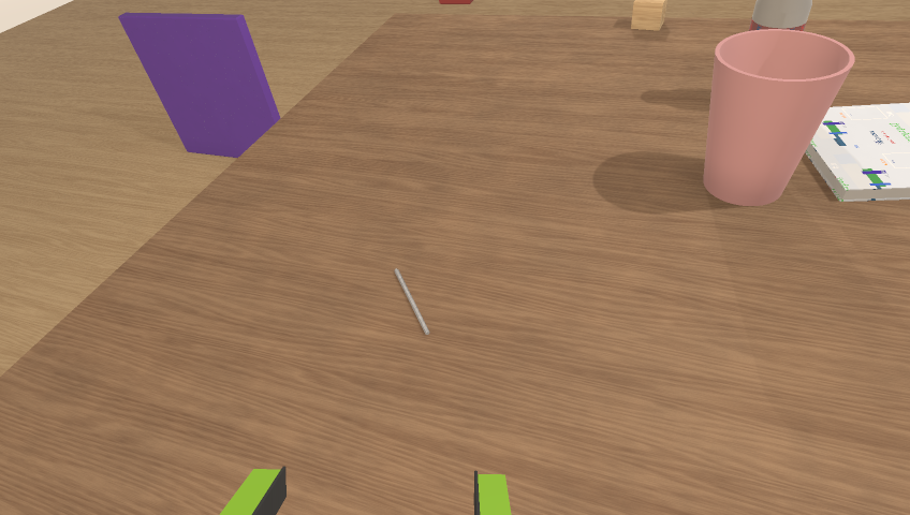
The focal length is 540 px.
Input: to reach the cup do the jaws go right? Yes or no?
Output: Yes
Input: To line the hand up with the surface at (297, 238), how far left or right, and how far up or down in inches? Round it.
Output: 5 inches left, 2 inches up
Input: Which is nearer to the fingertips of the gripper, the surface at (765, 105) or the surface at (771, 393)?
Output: The surface at (771, 393)
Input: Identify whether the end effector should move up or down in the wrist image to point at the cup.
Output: Up
